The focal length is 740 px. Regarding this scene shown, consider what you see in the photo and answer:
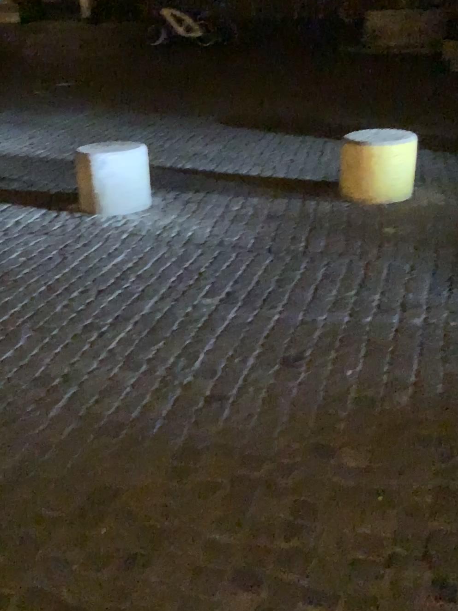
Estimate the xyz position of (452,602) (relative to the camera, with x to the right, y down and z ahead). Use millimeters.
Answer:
(544, 725, 1830)

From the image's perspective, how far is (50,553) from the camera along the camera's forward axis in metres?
1.99

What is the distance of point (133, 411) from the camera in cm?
265

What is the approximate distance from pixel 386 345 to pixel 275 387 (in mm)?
588

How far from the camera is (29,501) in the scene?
2.19m

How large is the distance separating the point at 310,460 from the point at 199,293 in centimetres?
147

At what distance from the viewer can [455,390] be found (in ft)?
9.04

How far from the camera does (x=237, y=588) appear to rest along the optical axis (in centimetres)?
188

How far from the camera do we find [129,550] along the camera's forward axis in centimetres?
200

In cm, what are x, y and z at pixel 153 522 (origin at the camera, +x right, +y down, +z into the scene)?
(-21, 62, 211)

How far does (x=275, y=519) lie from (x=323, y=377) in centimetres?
85

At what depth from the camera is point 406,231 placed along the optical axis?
468 cm

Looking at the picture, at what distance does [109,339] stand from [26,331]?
0.40 m

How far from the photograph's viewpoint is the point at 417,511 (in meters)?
2.14

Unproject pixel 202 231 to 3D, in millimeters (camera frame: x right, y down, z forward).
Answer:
(-170, -474, 4716)

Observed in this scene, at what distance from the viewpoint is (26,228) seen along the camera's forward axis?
4837 mm

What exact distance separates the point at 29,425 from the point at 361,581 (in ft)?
4.16
